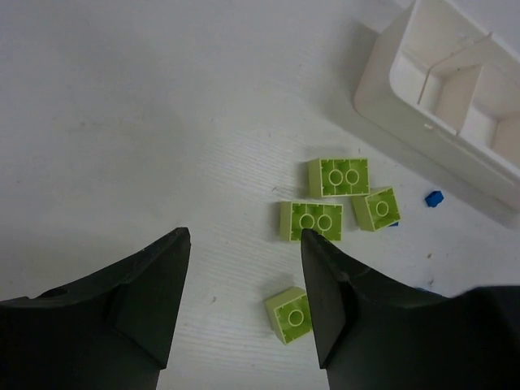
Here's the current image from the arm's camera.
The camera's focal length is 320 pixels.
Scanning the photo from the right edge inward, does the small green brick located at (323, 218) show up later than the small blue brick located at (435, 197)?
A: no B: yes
B

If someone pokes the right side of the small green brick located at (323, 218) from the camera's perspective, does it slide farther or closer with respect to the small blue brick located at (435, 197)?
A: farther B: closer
A

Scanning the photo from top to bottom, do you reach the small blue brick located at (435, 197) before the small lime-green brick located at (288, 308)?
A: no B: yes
B

